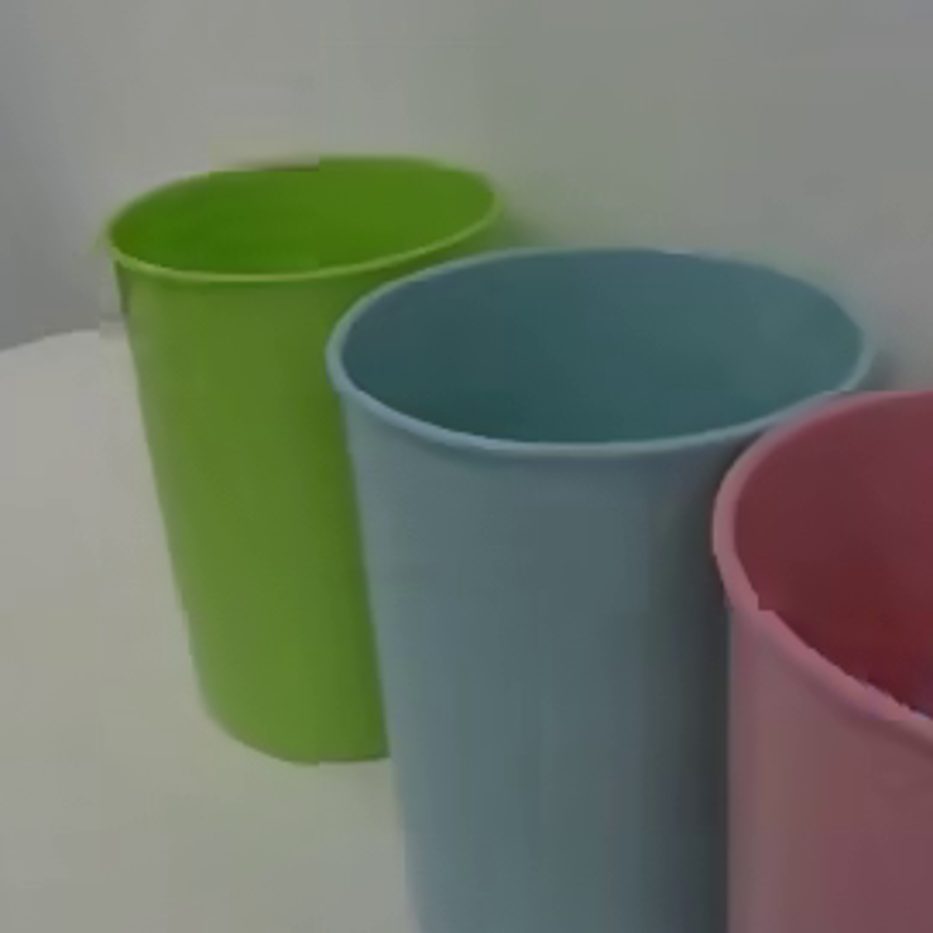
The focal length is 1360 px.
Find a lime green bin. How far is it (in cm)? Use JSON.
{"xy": [228, 310], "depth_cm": 48.5}
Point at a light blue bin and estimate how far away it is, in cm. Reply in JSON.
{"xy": [533, 485], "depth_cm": 35.1}
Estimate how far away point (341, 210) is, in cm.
62.7
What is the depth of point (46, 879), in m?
0.523
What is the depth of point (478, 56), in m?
0.583
